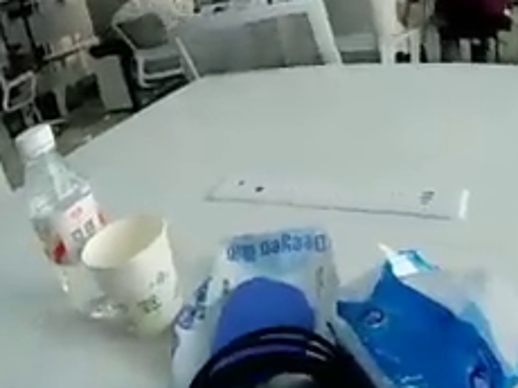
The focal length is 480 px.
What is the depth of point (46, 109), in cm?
410.9
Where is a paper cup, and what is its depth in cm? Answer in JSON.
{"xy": [134, 276], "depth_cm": 36.6}
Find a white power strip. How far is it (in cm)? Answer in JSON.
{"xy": [444, 204], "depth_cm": 49.6}
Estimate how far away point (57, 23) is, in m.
4.316
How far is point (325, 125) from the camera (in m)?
0.753
